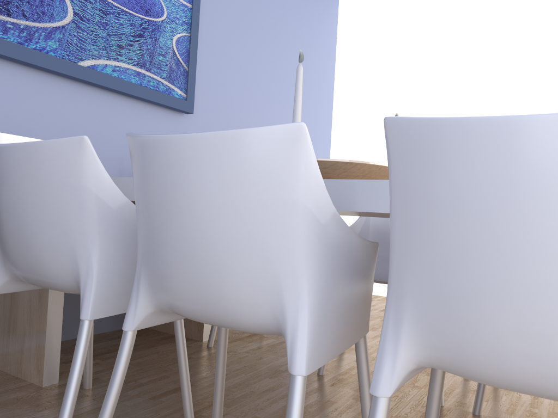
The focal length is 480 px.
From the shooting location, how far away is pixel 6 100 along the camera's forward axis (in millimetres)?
1961

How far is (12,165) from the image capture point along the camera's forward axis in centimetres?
117

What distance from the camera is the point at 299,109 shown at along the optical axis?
1234 mm

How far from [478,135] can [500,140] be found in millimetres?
28

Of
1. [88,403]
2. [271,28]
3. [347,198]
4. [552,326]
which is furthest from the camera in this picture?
[271,28]

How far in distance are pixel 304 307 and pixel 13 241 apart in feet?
2.70

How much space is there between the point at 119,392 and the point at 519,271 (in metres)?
0.83

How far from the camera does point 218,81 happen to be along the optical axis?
10.1ft

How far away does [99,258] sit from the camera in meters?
1.15

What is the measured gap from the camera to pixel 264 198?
0.83 metres

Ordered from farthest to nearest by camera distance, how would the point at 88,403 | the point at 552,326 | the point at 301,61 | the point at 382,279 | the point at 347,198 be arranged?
the point at 382,279 → the point at 88,403 → the point at 301,61 → the point at 347,198 → the point at 552,326

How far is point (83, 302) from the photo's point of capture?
1.13 m

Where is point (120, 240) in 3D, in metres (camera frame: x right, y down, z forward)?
(-0.39, 0.08, 1.19)

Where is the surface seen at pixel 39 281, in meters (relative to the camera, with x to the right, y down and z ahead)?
(-0.61, 0.19, 1.24)

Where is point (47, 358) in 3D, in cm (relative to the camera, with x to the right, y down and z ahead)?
(-80, 52, 166)

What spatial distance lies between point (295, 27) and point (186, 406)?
3182mm

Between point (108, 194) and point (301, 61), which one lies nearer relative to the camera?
point (108, 194)

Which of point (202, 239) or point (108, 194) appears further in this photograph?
point (108, 194)

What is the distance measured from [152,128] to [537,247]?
7.62 feet

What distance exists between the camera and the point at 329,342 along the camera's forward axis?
896 millimetres

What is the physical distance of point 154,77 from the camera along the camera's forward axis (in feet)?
8.30

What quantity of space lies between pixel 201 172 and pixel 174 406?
1.01 meters

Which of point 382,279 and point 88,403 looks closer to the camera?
point 88,403
